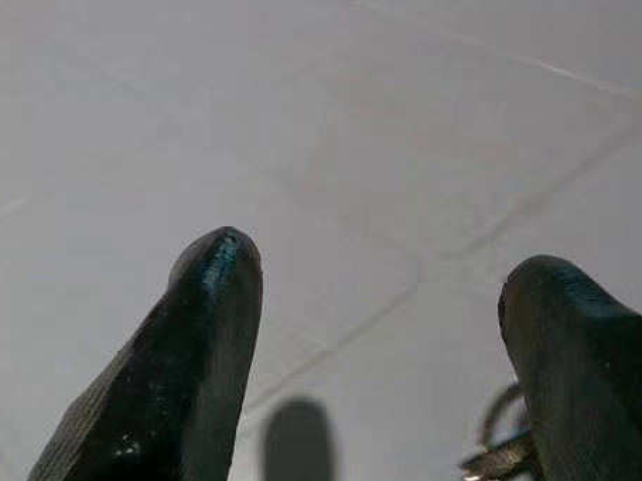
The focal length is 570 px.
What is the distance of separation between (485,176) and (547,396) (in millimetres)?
114

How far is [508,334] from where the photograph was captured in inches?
4.09

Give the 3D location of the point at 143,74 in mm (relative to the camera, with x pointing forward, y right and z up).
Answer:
(244, -76, 70)

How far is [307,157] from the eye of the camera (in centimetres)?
19.8

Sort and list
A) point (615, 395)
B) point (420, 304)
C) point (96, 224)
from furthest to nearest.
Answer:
point (96, 224)
point (420, 304)
point (615, 395)

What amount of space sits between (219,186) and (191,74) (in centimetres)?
7.5

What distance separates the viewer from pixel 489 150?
19.5cm

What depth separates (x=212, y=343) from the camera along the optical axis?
0.235ft

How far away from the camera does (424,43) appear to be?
0.25 m

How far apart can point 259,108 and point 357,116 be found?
0.04 m

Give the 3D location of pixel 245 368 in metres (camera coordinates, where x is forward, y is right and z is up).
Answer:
(0.092, -0.012, -0.021)

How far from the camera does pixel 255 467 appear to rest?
123 mm

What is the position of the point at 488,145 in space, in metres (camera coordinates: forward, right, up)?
(0.197, 0.058, 0.033)

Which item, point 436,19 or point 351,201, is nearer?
point 351,201

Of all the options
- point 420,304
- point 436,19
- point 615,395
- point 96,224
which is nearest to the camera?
point 615,395

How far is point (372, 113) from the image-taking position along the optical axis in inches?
8.39

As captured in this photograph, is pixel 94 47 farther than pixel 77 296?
Yes

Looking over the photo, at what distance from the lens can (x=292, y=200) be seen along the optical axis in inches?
7.22

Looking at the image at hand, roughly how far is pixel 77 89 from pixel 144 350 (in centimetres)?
20.5

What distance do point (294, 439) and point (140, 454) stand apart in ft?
0.25

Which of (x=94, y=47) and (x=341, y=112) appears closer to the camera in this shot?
(x=341, y=112)

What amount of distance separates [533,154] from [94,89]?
0.577 ft

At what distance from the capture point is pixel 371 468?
4.76 inches
